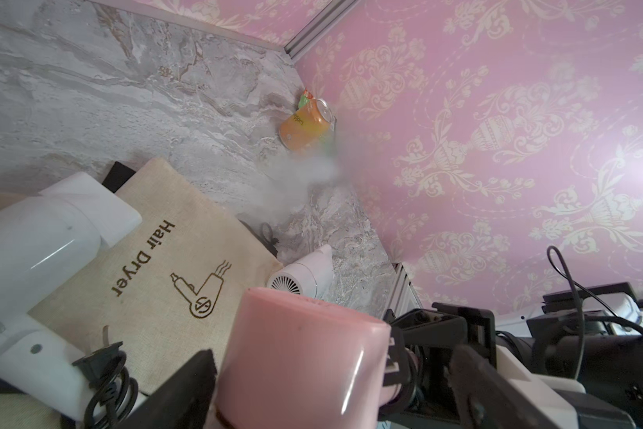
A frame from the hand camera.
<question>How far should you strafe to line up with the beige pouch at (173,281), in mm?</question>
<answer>188 left</answer>
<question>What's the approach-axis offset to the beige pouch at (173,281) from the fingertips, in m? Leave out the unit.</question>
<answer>0.179</answer>
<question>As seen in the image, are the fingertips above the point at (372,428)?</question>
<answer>yes</answer>
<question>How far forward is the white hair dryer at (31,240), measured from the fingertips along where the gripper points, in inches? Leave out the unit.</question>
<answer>3.9</answer>
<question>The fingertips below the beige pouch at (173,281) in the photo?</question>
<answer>yes</answer>
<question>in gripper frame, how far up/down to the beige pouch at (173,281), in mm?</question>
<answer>120 down</answer>
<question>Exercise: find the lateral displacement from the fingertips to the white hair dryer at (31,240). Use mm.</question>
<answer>220 left</answer>
